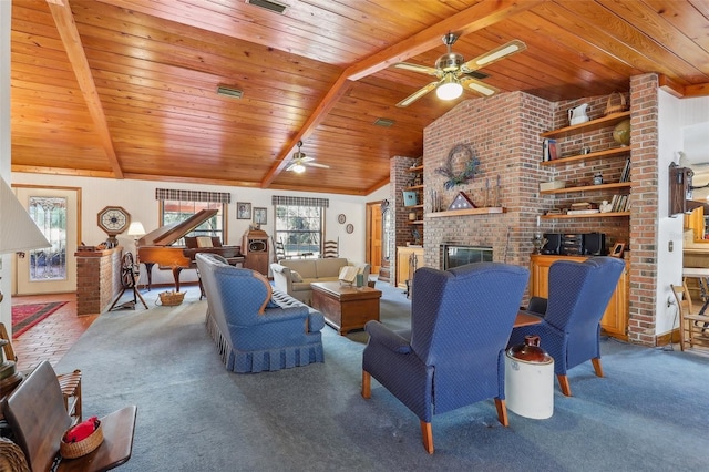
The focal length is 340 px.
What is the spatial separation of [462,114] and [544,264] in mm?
2651

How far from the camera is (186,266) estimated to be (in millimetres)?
5641

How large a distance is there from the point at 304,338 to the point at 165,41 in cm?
359

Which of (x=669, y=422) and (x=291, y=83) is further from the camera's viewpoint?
(x=291, y=83)

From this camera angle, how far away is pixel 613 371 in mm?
2973

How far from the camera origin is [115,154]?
6.19 meters

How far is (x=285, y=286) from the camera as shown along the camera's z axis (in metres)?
5.06

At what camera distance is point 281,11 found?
3088 millimetres

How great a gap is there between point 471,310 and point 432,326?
24 centimetres

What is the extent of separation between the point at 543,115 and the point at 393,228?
3.67m

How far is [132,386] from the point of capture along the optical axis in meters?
2.67

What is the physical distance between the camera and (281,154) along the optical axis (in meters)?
6.98

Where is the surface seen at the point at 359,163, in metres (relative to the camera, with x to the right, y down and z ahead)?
(0.12, -1.68, 7.78)

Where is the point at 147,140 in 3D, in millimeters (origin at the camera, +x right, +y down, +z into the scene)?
(-3658, -1697, 5938)

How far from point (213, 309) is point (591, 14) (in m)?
4.46

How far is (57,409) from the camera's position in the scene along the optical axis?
1.43m

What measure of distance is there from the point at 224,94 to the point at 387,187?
5307mm

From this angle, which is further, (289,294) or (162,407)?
(289,294)

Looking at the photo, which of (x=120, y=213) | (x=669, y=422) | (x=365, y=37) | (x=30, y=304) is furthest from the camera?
(x=120, y=213)

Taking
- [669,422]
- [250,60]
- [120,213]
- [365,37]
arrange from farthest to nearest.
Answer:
[120,213]
[250,60]
[365,37]
[669,422]

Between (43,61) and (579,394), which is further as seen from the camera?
(43,61)

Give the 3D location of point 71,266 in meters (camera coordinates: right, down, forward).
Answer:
(-5.60, 0.60, 6.63)

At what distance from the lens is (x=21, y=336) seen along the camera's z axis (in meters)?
3.84
